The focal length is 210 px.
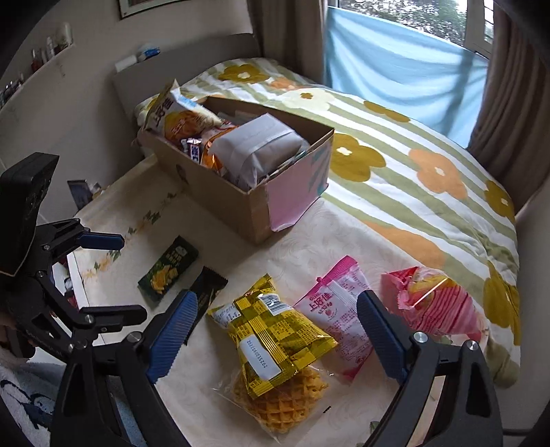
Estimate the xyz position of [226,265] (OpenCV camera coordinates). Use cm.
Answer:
(-6.4, 3.9, 27.1)

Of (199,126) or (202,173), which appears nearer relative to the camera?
(202,173)

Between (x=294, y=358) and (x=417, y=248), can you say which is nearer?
(x=294, y=358)

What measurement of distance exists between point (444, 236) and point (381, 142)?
0.448 metres

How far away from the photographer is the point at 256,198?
0.690 ft

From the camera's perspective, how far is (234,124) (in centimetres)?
35.9

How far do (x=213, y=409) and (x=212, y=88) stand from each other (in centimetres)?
131.7

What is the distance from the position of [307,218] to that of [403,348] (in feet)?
0.823

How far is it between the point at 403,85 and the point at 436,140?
516 millimetres

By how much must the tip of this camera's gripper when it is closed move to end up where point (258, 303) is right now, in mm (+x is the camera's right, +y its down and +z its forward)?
(-18, 31, 76)

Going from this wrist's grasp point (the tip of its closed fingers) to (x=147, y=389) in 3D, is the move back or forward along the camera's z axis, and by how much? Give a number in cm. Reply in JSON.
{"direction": "back", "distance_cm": 8.5}

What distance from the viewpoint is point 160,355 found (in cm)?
6.7

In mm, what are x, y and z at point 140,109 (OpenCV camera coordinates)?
(-754, -706, 845)

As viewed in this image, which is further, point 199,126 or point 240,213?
point 199,126

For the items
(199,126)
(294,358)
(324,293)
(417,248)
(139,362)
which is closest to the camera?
(139,362)

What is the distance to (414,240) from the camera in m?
0.420

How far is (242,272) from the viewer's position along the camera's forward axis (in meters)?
0.264

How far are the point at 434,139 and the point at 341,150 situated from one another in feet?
1.804

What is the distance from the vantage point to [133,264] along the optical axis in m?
0.278

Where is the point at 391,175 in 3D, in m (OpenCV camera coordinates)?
(0.392, -0.204, 0.614)

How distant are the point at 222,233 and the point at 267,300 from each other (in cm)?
13.2

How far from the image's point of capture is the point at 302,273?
10.22 inches

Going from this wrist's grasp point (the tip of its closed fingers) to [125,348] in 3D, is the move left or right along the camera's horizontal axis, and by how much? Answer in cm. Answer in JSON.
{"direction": "left", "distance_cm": 6.1}

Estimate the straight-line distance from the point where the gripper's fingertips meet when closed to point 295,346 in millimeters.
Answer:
69

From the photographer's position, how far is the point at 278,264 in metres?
0.268

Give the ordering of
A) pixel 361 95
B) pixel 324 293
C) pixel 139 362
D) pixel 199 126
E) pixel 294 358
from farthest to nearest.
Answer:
pixel 361 95, pixel 199 126, pixel 324 293, pixel 294 358, pixel 139 362

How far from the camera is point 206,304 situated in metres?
0.241
